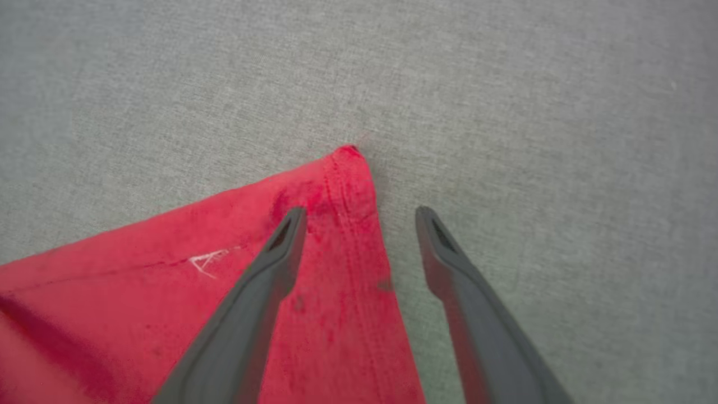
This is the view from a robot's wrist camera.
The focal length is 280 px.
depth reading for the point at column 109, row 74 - 15 centimeters
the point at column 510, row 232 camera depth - 12 centimeters
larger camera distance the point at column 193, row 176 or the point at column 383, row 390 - the point at column 193, row 176
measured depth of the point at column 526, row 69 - 13 centimeters
